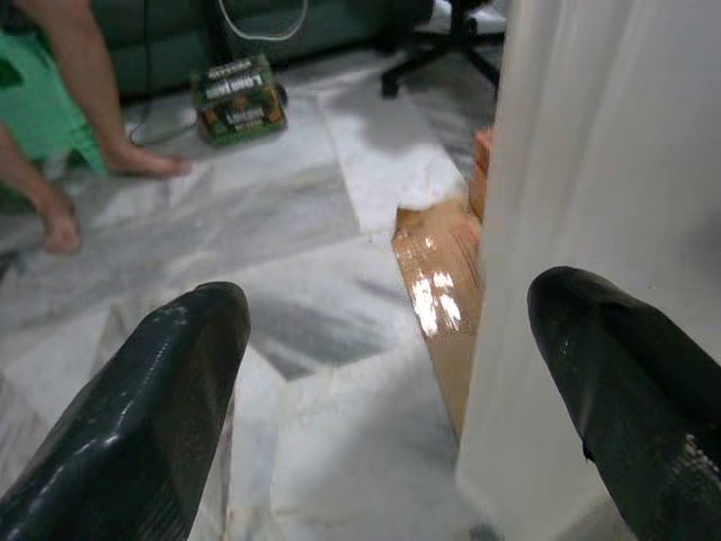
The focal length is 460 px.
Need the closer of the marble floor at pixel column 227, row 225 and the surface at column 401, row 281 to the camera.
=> the surface at column 401, row 281
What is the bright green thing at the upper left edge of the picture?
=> It looks like a green plastic stool or chair.
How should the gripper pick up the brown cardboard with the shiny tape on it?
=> Grip it gently by an edge so the cardboard doesn't get crushed or torn.
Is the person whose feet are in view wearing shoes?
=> No, the feet are bare.
